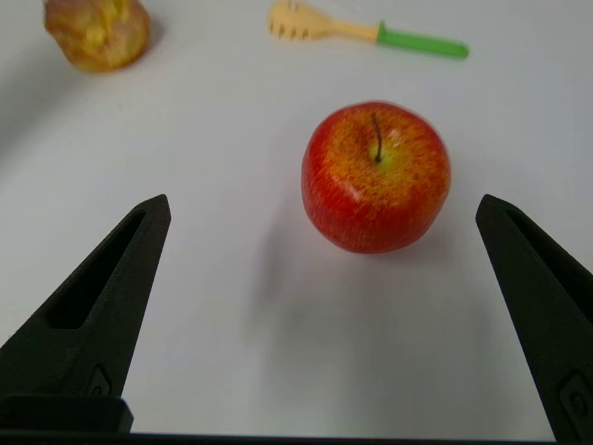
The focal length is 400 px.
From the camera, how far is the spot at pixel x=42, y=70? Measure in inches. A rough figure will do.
Approximately 13 in.
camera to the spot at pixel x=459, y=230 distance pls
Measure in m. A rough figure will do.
About 0.25 m.
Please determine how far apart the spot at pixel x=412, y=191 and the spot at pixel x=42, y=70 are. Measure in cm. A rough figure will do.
About 33 cm, straight-line.
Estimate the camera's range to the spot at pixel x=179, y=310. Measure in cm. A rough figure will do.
That's 21 cm.
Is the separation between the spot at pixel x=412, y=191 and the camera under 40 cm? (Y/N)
Y
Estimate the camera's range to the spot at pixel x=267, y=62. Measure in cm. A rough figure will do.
Approximately 34 cm.
